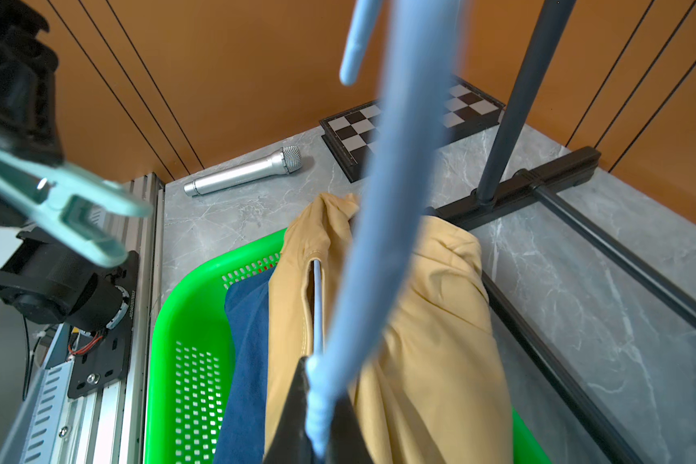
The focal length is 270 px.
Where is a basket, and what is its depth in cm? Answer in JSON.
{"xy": [190, 356], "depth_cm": 28.4}
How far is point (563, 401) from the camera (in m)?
0.25
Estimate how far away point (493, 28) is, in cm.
52.8
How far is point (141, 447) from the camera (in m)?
0.31
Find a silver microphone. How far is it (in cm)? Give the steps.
Pixel: (244, 169)
Opposite edges: (186, 193), (300, 156)
Apparent size = √((300 - 186)² + (193 - 156)²) = 120 px
Real size ≈ 23.3 cm
Depth = focal length × real size / apparent size = 270 × 23.3 / 120 = 52.4 cm
